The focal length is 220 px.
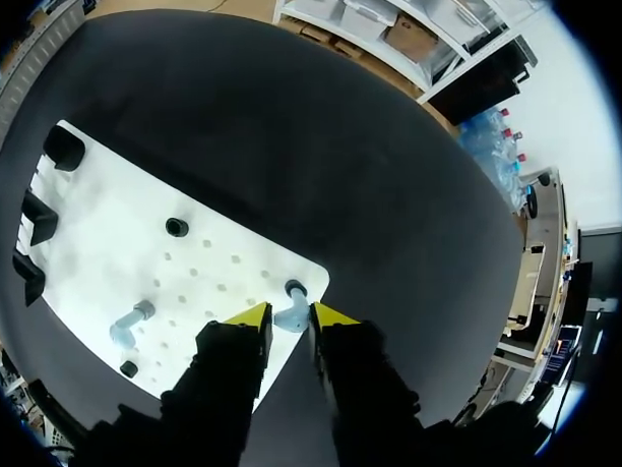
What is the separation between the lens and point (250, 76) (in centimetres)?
13.1

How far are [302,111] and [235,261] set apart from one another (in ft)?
0.38

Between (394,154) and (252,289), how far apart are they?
5.90 inches

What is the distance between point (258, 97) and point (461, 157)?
0.728 feet

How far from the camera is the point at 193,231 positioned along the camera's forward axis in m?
0.12

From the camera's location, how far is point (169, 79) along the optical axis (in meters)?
0.11

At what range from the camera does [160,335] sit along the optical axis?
0.10m

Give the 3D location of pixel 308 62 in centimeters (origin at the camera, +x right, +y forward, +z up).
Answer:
(0.0, 14.5, 14.9)

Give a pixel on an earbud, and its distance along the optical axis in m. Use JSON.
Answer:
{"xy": [295, 315], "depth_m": 0.103}

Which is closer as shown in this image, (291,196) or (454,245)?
(291,196)

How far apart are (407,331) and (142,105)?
290 millimetres

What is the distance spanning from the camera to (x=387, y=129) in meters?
0.16

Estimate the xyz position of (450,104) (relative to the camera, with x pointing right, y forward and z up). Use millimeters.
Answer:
(1014, 1082, 902)

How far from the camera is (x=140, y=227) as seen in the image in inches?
4.12

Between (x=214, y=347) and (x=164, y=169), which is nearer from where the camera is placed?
(x=214, y=347)

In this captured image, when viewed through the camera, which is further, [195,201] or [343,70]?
[343,70]

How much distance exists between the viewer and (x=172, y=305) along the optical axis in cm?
10.9

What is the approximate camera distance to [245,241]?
0.12 metres
